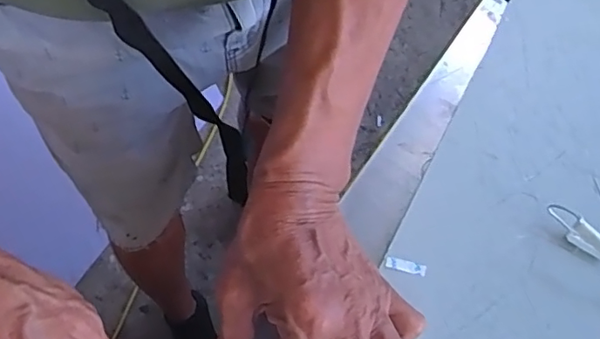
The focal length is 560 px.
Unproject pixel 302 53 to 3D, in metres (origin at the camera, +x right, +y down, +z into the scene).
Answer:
(0.001, -0.062, 0.301)

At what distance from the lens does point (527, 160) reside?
1.234 feet

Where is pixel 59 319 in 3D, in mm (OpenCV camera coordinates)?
(-124, 77, 287)

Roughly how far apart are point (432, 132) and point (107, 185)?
13.90 inches

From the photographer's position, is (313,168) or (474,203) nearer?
(313,168)

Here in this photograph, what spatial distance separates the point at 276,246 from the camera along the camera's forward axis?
0.301 m

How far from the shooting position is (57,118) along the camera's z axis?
1.557 feet

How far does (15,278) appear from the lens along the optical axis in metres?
0.279

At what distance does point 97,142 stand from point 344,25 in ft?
1.010

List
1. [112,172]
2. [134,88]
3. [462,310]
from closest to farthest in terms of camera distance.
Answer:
[462,310] → [134,88] → [112,172]

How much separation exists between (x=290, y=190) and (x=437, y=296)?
118 millimetres

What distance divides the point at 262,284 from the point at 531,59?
25.4 centimetres

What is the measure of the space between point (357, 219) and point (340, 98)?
0.096 meters

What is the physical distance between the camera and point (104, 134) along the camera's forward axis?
50.3cm

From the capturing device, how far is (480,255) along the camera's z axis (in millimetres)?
356

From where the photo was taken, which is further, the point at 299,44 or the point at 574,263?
the point at 574,263

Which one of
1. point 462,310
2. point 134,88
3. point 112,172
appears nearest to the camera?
point 462,310

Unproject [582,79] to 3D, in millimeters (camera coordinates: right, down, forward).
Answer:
(202, -64, 397)

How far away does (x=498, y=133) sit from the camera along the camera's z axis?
1.258 ft

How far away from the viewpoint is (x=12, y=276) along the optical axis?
27.9 cm

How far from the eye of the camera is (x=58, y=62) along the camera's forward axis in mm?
409

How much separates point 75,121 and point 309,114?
26.6 centimetres

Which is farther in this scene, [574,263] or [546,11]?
[546,11]
